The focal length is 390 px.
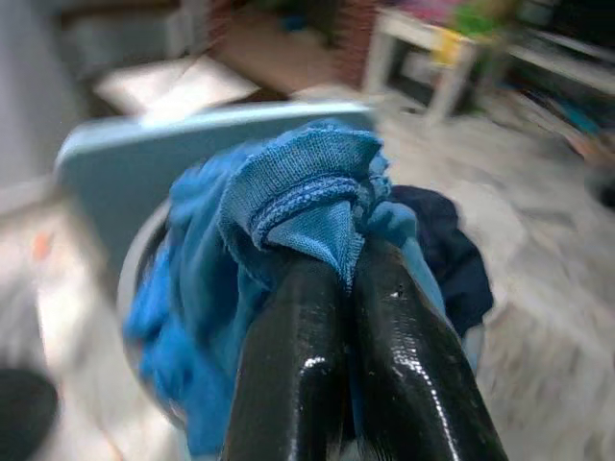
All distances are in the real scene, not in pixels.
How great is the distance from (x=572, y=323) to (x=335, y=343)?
1304 mm

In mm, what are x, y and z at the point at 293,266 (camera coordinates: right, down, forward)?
(-3, 8, 77)

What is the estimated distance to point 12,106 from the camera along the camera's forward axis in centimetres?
96.3

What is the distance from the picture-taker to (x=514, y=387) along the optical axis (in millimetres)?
931

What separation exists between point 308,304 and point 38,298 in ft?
3.703

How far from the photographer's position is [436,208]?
0.414 meters

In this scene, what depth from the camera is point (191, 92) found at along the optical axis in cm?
92.1

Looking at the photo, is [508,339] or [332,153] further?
[508,339]

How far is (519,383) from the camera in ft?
3.080

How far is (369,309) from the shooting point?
0.065 m

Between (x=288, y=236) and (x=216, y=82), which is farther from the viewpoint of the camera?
(x=216, y=82)

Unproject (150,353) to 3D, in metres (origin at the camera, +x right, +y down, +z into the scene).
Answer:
(-0.114, 0.090, 0.275)

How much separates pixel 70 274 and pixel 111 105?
1.552 feet

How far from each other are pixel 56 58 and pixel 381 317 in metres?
1.206

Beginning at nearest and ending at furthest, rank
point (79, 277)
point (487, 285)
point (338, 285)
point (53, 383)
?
point (338, 285) → point (487, 285) → point (53, 383) → point (79, 277)

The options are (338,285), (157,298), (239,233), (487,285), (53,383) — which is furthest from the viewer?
(53,383)

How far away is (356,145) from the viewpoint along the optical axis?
85 mm

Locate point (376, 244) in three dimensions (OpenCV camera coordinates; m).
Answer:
(0.014, 0.003, 0.084)

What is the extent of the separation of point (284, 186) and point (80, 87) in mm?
1010

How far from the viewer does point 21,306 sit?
3.065 feet

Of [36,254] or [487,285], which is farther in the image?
[36,254]

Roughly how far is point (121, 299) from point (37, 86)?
0.938m

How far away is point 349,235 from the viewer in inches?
3.22
